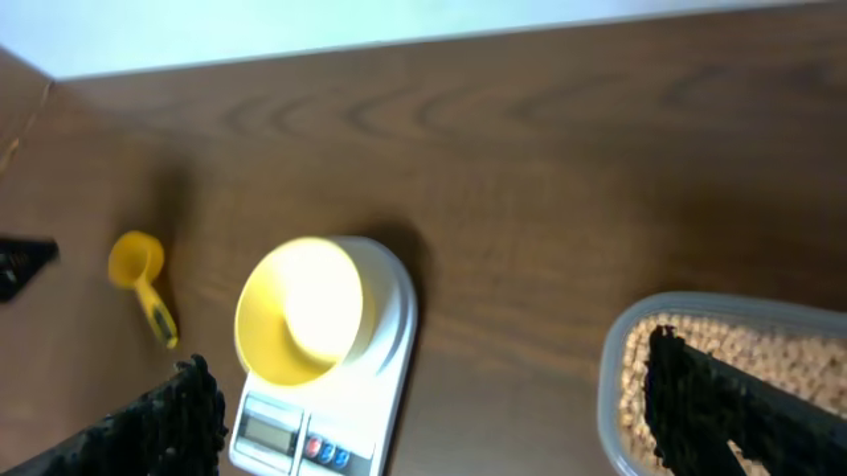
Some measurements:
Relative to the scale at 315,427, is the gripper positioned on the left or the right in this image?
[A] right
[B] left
[A]

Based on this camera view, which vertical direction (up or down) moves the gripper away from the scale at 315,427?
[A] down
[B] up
[B]

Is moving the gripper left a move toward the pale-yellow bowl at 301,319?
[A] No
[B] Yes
[B]

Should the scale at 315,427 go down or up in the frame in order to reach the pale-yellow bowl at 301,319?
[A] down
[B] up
[B]

